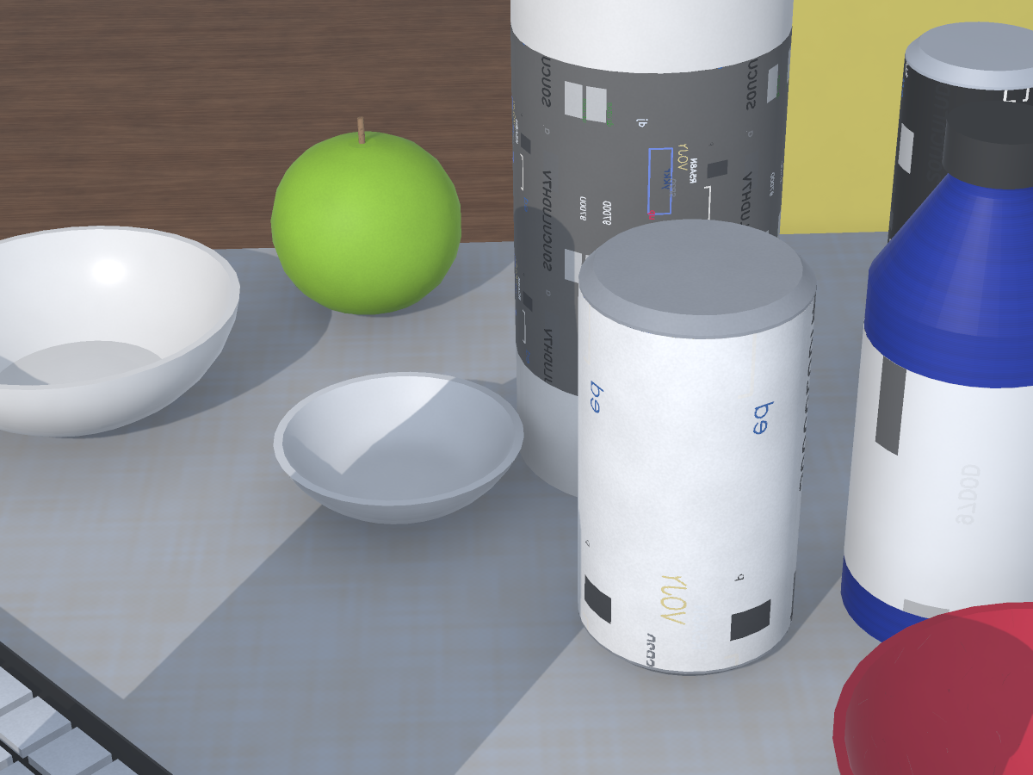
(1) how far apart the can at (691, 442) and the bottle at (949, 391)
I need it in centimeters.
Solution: 7.3 cm.
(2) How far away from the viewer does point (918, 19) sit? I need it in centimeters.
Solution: 235.4 cm.
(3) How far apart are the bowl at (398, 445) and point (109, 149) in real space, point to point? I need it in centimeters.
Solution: 220.9 cm.
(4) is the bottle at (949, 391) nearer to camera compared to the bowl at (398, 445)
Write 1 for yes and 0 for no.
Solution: 1
